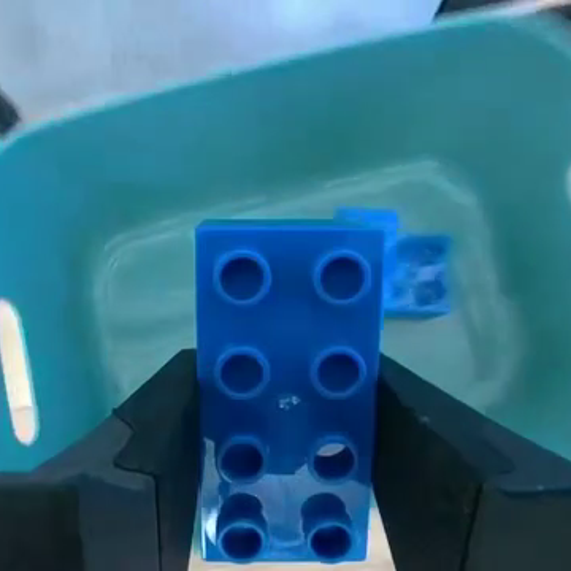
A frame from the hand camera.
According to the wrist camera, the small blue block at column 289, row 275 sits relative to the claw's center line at 0.03 m up.
